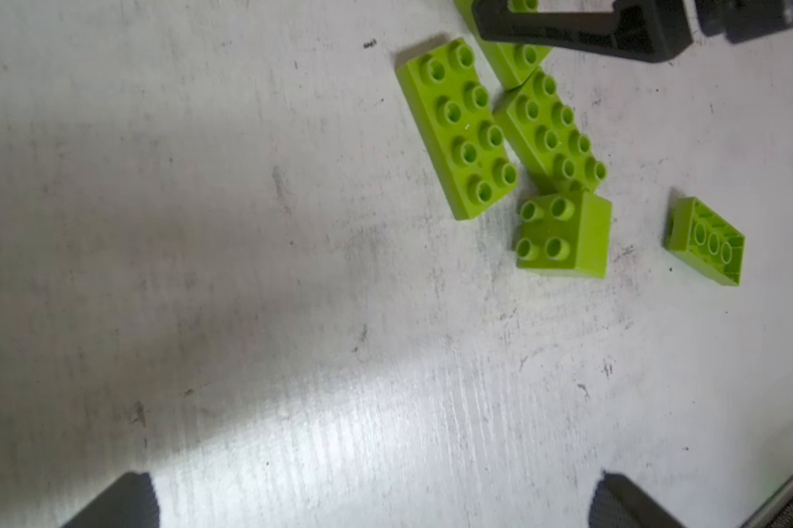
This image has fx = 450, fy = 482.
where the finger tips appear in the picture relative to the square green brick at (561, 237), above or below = below
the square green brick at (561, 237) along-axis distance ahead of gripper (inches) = 4
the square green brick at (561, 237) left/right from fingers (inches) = 3 right
